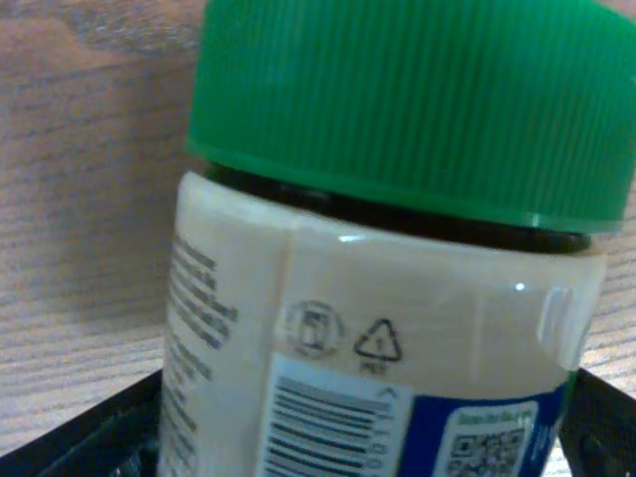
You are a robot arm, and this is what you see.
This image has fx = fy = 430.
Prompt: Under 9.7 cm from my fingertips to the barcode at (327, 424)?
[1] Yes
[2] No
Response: 1

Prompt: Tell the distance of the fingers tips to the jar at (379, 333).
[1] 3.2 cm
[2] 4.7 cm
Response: 2

